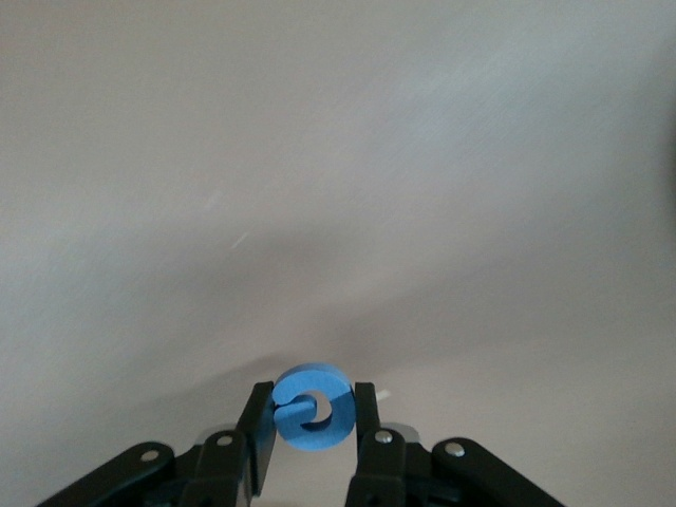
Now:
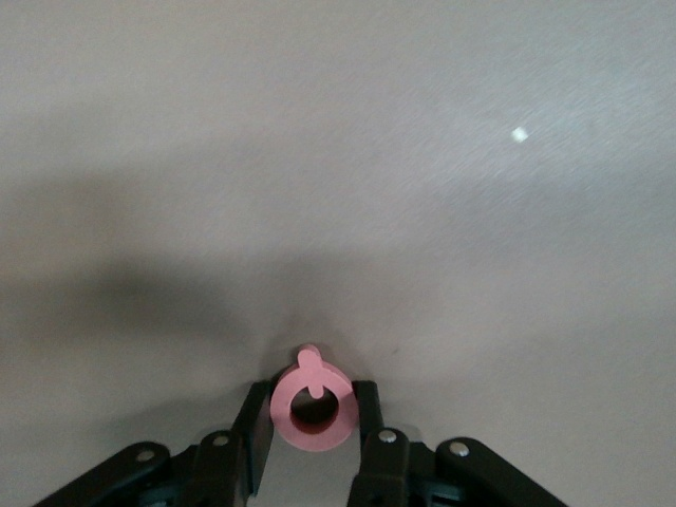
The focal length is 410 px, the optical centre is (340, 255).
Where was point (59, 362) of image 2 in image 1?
out of view
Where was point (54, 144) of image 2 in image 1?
[25, 469]
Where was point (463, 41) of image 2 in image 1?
[336, 337]
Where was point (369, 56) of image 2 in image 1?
[268, 359]
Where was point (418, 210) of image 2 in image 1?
[329, 457]
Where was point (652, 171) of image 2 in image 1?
[485, 397]
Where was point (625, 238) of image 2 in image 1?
hidden
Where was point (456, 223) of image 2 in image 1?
hidden
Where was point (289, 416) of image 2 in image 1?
moved
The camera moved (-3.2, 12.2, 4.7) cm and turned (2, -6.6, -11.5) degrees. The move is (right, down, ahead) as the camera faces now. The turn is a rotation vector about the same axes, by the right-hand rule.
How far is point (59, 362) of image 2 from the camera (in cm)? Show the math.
Match in image 1: out of view, so can't triangulate
Depth ~ 16.5 cm
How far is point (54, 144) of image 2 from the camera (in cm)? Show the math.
Match in image 1: (25, 469)
Lens distortion: small
Corrected for the turn = (25, 469) rotated by (-2, 6.6, 11.5) degrees = (56, 410)
Shift in y = 410 - 144 = 266 px
Pixels from centre = 410 - 255 = 155 px
Depth = (focal length * move down - pixels from centre * move ahead) / shift = (410 * 12.2 - 155 * 4.7) / 266 = (5002 - 728.5) / 266 = 4273.5 / 266 = 16.1 cm
